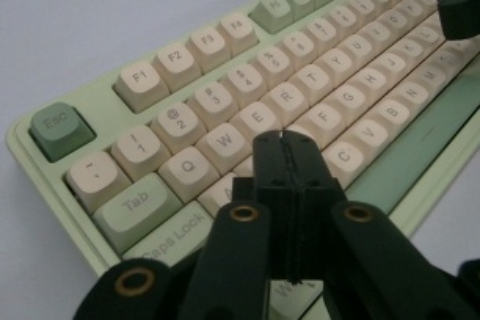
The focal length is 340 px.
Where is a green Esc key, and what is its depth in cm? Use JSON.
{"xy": [60, 130], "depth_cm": 12.9}
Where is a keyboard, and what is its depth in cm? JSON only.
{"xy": [328, 63], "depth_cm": 17.2}
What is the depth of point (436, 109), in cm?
16.5
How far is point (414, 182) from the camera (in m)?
0.147
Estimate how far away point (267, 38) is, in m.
0.183
